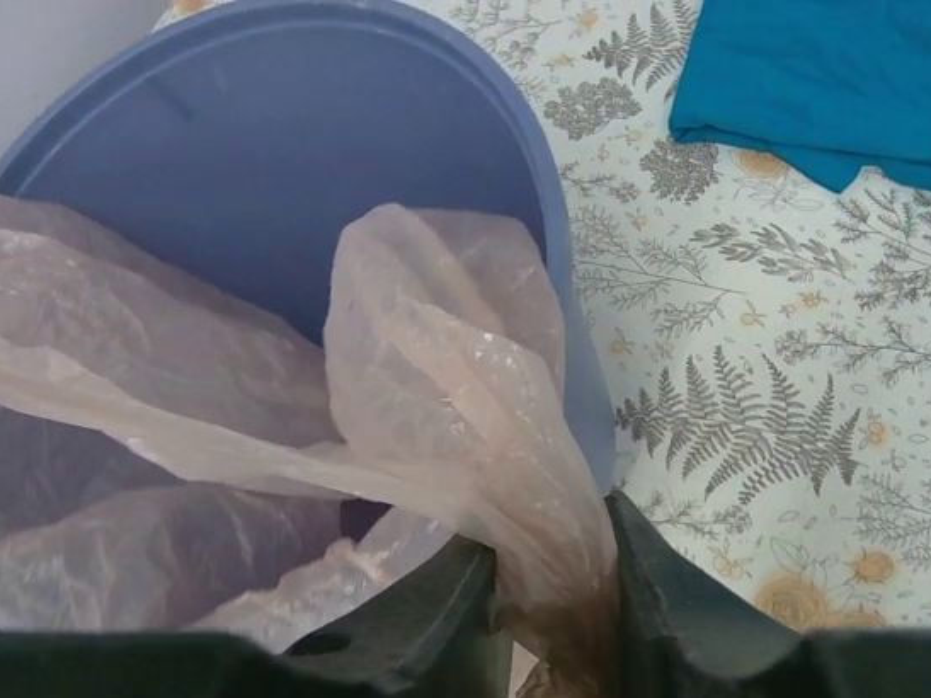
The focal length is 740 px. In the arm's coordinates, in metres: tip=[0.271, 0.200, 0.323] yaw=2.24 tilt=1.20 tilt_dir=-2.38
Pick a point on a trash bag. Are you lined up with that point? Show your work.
Trash bag: pixel (147, 520)
Where the gripper would land if lowered straight down: (557, 507)
Error right in the image ~ -0.169 m
Error up in the image ~ 0.017 m
Image right, in the arm's axes = (cos(yaw), sin(yaw)) = (cos(2.24), sin(2.24)) = (-0.620, 0.784)
Image up, in the arm's axes = (-sin(yaw), cos(yaw)) = (-0.784, -0.620)
Move = error right * image right + error up * image up = -0.169 * (-0.620, 0.784) + 0.017 * (-0.784, -0.620) = (0.091, -0.143) m
New position = tip + move = (0.271, 0.200) + (0.091, -0.143) = (0.362, 0.057) m
Length of the move = sqrt(0.091**2 + (-0.143)**2) = 0.169 m
Lined up (within 0.02 m)? 0.169 >= 0.02, so no
